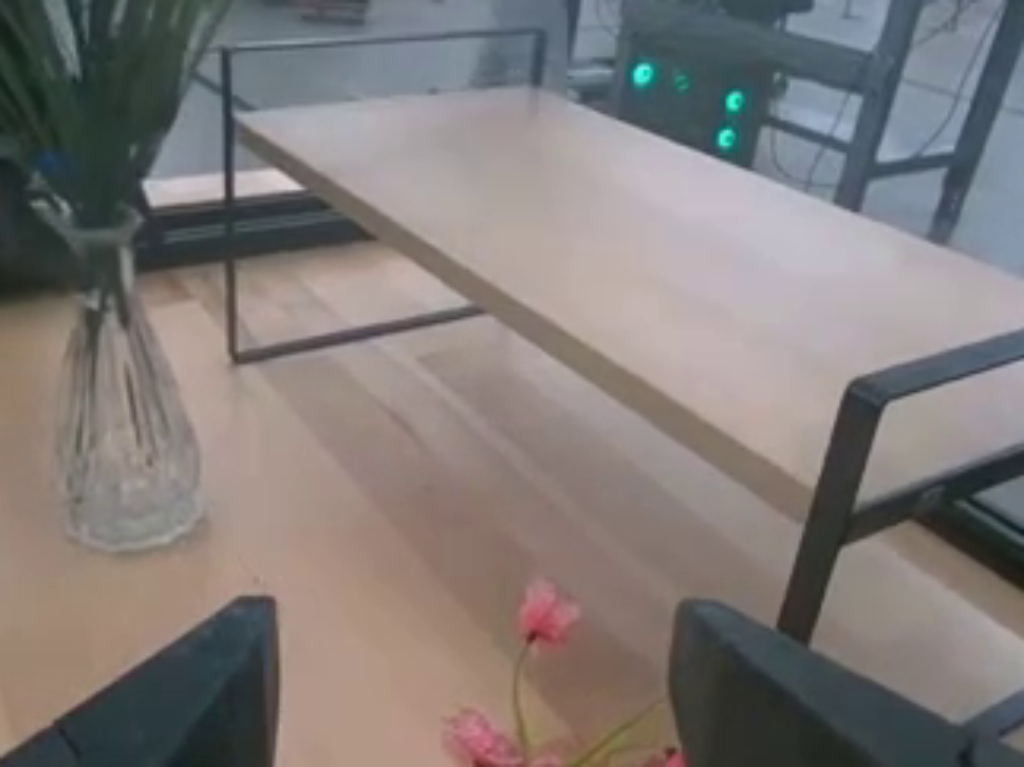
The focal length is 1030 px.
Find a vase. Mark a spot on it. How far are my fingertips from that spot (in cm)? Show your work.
Where the fingertips would meet: at (487, 655), depth ≈ 10.9 cm
Vase: at (125, 429), depth ≈ 44.8 cm
Ahead = object depth − fingertip depth = 44.8 − 10.9 = 33.9 cm
Right of the fingertips ≈ -12.5 cm
Down from the fingertips ≈ -4.1 cm
Total distance = √(ahead² + right² + down²) = √(33.9² + (-12.5)² + (-4.1)²) = 36.4 cm
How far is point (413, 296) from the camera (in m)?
0.728
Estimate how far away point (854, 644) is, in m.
0.440
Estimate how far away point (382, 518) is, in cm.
50.1
